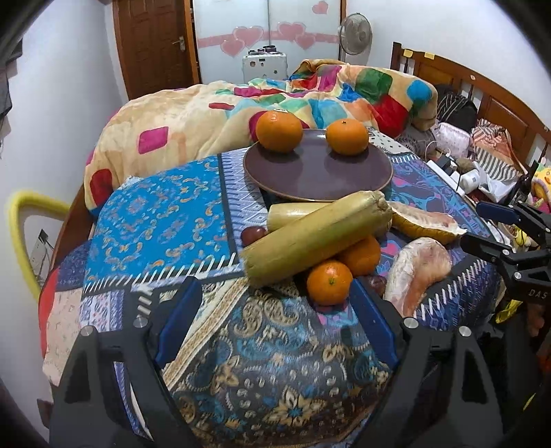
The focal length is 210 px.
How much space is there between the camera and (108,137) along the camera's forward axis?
472mm

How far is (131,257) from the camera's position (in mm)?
190

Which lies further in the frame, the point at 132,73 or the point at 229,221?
the point at 132,73

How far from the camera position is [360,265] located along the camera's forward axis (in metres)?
0.148

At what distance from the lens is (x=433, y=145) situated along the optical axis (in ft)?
2.145

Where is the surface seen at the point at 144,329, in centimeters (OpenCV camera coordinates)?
(-5.0, 4.1, 6.1)

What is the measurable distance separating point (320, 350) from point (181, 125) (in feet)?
1.890

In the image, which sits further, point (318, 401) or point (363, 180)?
point (363, 180)

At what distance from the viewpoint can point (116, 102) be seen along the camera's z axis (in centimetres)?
162.4

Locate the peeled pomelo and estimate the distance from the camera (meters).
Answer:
(418, 272), 0.138 meters

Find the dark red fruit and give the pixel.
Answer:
(252,235)

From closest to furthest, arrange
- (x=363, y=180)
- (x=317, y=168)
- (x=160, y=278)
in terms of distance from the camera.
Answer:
(x=160, y=278)
(x=363, y=180)
(x=317, y=168)

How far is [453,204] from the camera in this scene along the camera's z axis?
220 mm

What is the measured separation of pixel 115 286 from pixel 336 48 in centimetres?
249.0

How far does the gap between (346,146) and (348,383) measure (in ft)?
0.894

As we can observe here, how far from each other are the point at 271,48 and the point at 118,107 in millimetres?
1844

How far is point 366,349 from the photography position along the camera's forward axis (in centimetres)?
12.0

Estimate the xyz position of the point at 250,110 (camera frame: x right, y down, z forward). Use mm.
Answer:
(-64, -273, 464)

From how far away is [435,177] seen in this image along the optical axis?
0.258 metres
